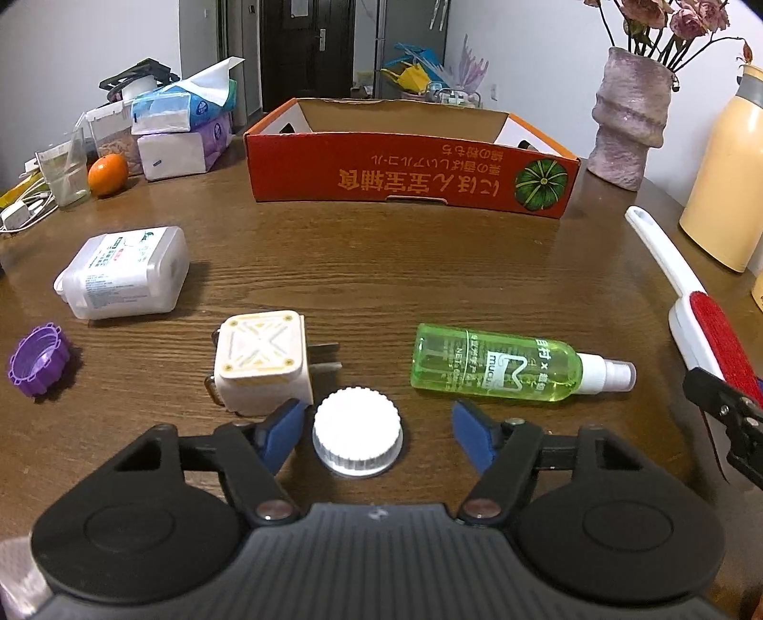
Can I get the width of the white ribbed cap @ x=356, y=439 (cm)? 3.8 cm
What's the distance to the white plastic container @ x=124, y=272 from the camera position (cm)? 17.9 cm
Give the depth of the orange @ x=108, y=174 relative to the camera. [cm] 34.4 cm
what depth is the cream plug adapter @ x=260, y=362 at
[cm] 14.5 cm
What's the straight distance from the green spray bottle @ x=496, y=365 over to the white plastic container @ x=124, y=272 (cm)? 21.9 cm
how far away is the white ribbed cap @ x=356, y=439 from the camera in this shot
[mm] 141 mm
